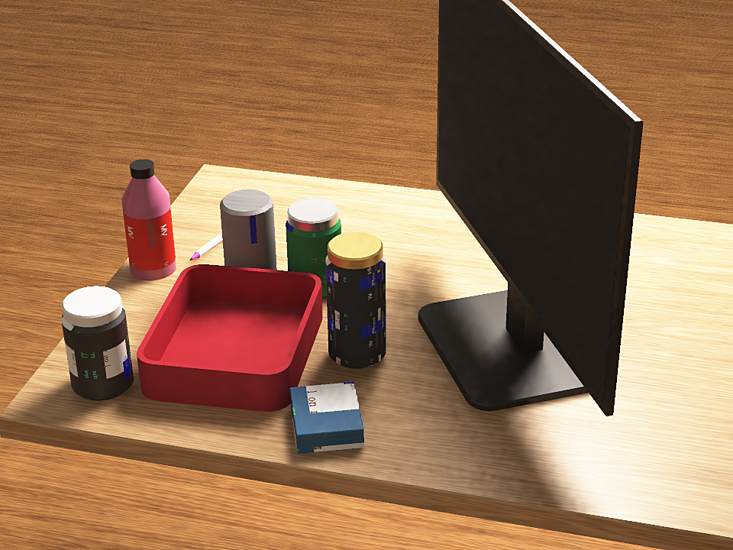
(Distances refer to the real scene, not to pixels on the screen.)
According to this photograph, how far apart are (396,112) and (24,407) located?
2.44 meters

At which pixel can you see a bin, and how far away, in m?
(231, 336), 1.635 m

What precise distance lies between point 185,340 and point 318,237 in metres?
0.20

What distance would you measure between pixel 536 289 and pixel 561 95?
0.24 m

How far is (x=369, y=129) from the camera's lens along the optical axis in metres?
3.75

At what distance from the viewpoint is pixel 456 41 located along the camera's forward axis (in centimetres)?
160.3

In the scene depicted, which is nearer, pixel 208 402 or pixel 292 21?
pixel 208 402

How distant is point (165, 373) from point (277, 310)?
0.22 m

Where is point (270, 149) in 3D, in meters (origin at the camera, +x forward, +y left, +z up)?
(3.655, 0.258, 0.338)

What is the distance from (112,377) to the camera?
4.976 ft

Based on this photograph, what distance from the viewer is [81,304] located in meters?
1.49

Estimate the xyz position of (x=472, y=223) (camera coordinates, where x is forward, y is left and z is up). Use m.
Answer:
(1.656, -0.129, 0.063)

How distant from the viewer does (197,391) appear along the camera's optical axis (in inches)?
59.62

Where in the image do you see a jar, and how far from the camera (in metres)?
(97,343), 1.487 metres

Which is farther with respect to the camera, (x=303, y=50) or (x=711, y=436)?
(x=303, y=50)

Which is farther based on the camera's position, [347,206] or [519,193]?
[347,206]

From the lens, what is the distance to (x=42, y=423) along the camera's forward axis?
149.9 centimetres

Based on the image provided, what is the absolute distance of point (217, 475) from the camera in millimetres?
2502

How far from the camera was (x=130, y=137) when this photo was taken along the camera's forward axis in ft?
12.23
